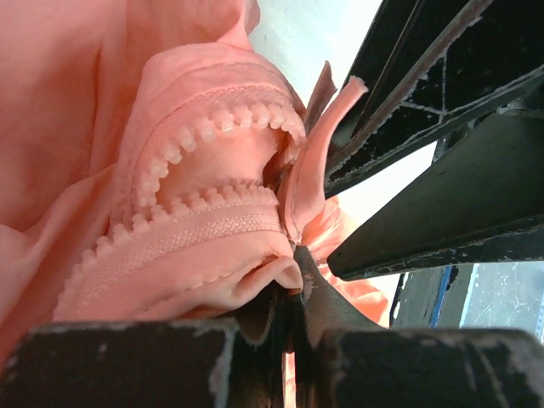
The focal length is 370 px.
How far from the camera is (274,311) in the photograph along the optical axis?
0.083 meters

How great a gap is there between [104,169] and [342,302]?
68 mm

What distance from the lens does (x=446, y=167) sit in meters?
0.106

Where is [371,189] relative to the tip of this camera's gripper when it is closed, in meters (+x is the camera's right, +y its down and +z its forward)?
(0.047, -0.027, 0.051)

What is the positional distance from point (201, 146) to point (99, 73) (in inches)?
1.80

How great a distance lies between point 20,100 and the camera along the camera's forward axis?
0.279 feet

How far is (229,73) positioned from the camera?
0.231 feet

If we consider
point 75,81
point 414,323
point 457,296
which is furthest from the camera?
point 457,296

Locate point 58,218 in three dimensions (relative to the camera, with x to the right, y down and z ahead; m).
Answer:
(-0.049, 0.003, 0.088)

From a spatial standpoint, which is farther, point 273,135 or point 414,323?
point 414,323

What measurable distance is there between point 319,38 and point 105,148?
10.6 cm

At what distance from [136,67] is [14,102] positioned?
0.092 ft

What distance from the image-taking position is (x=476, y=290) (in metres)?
0.325

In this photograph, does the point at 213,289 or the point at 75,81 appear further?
the point at 75,81

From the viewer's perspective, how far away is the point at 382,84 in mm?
85

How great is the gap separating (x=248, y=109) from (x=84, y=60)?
49mm

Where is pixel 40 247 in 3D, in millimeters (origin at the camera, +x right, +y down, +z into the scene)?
(-52, 10, 86)

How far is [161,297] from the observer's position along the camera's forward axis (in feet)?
0.216

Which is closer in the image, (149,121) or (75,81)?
(149,121)

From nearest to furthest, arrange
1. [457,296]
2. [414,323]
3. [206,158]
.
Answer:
1. [206,158]
2. [414,323]
3. [457,296]

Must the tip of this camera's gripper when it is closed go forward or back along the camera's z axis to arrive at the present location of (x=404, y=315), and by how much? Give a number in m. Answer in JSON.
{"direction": "forward", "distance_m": 0.092}

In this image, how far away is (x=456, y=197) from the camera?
0.308 ft

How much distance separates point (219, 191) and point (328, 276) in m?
0.092

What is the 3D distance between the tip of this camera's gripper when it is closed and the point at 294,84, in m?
0.069

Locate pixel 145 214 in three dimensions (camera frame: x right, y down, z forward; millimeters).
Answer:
(-23, 2, 67)

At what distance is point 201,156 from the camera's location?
68 mm

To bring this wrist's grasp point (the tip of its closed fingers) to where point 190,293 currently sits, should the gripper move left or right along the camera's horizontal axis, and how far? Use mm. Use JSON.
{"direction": "left", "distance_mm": 22}
